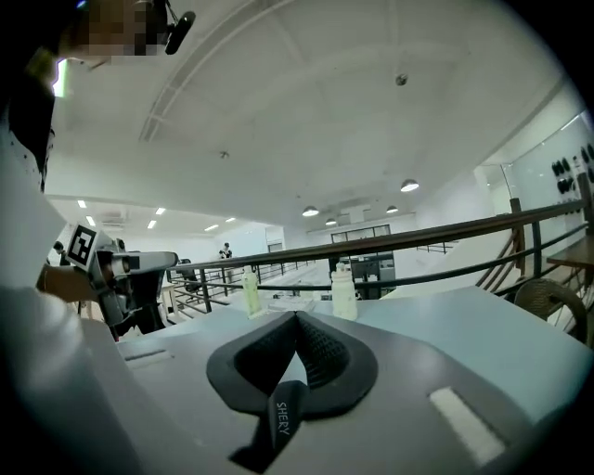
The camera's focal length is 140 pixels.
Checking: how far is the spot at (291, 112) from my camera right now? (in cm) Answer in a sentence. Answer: The z-distance from the camera to the spot at (291, 112) is 208.4 cm.
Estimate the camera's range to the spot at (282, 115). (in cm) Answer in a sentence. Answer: The spot at (282, 115) is at a depth of 211.6 cm.
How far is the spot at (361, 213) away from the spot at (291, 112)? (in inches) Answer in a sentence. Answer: Taking depth into account, the spot at (361, 213) and the spot at (291, 112) are 195.2 in apart.
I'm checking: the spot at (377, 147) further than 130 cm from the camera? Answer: yes
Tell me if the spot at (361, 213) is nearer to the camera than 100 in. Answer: no
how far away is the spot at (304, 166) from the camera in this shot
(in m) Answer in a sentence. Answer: The spot at (304, 166) has a depth from the camera of 3.798 m.
